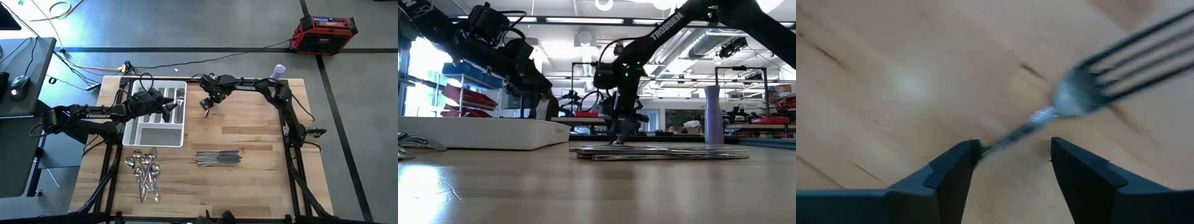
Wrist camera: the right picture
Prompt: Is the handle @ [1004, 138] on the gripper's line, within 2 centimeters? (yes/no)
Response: Yes

